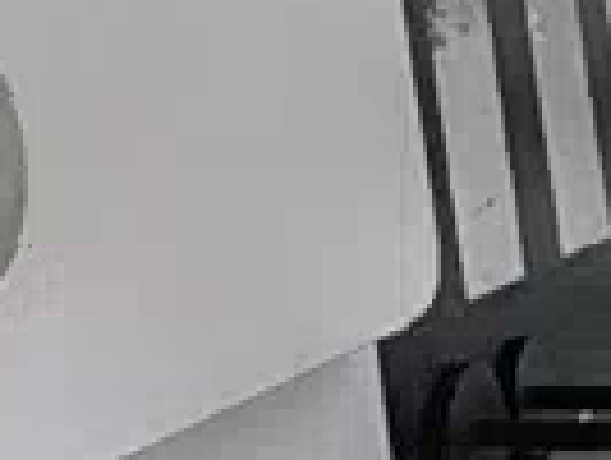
Compared with the point at (x=259, y=259), is the point at (x=521, y=223) closer to the camera? True or false? Answer: False.
So how far away from us is the point at (x=333, y=135) in this picture (meters)? Leave out the unit. Answer: 0.49
What is the distance between the camera and the point at (x=507, y=213) (meters)? Leave out the unit. Answer: 2.72
I'd like the distance from the camera to the point at (x=268, y=301). Use meters. Leave out the unit. Answer: 0.43
The point at (x=585, y=259) vs the point at (x=526, y=273): is the first one nearer the camera? True or false? Answer: False.
